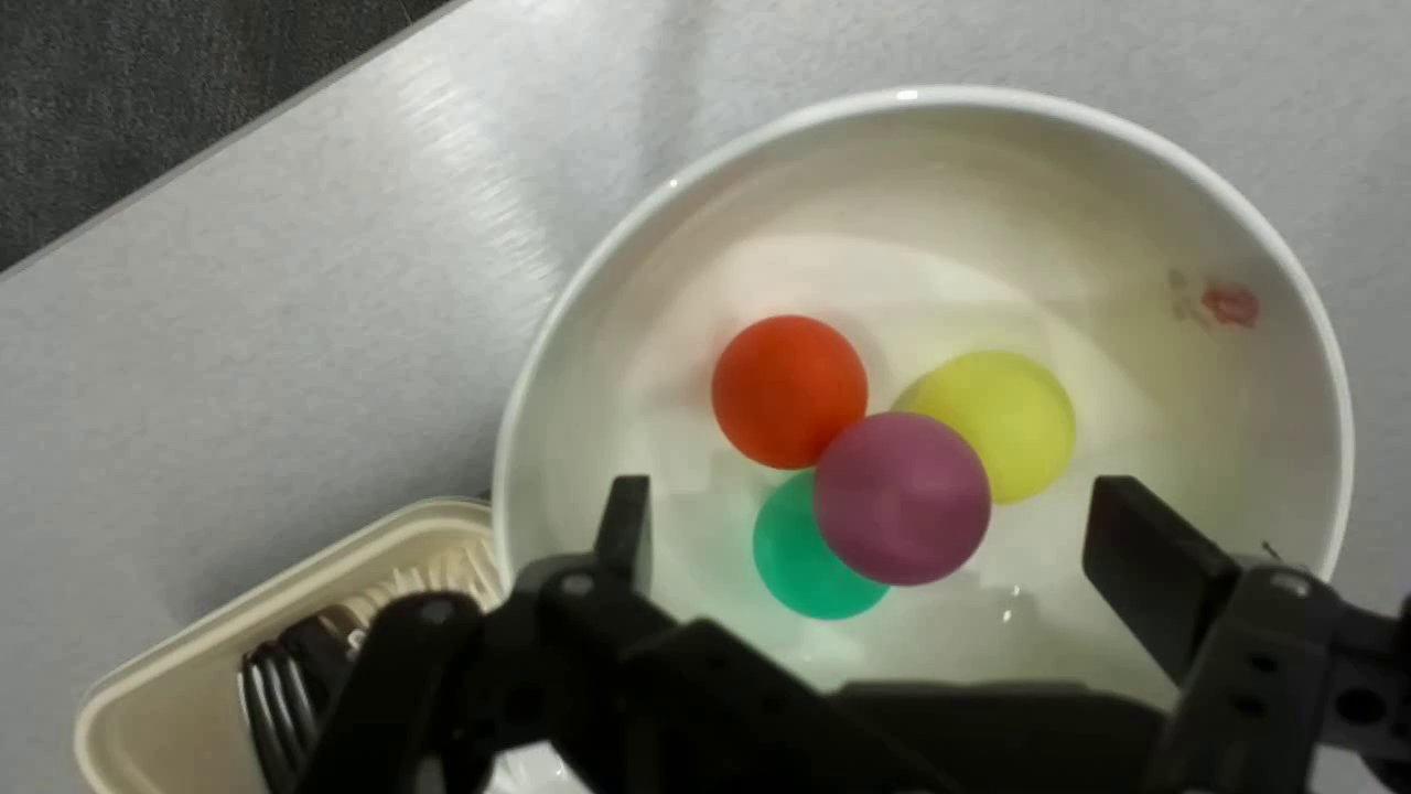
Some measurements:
How far off is the purple ball near <905, 503> from whoever took this picture, in millimetres?
Somewhere near 181mm.
Give me the width of the purple ball near <905, 503>, please. Use millimetres.
Around 40mm across.
Tell me the distance from the viewpoint to the red ball near <789, 393>. Use millimetres.
Depth: 212mm.
What depth would a depth sensor at the camera report for the bowl, in millimetres?
Roughly 172mm from the viewpoint.
